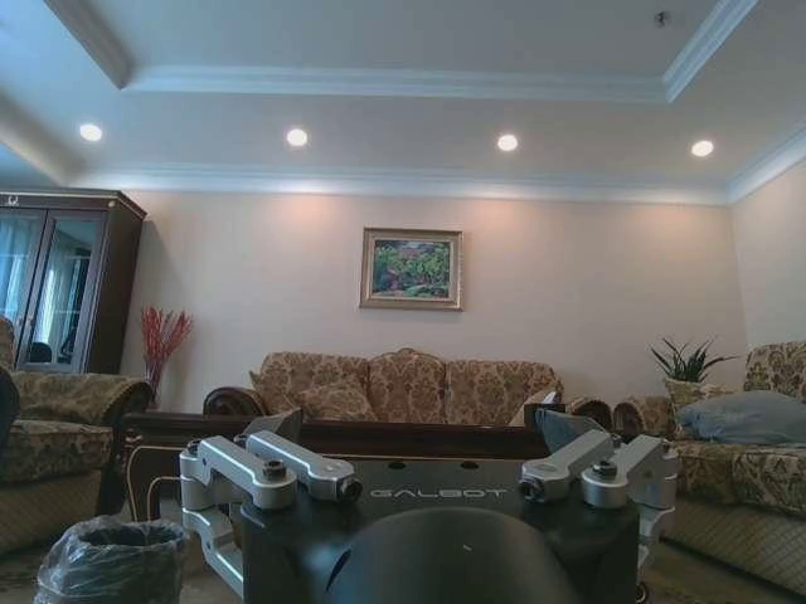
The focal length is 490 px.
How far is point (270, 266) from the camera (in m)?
3.877
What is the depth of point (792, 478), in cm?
143.5
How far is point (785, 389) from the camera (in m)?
2.254
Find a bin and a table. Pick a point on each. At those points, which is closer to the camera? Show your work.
Bin: pixel (112, 560), depth ≈ 91.7 cm
Table: pixel (378, 438), depth ≈ 155.7 cm
Depths: 91.7 < 155.7
Closer: bin
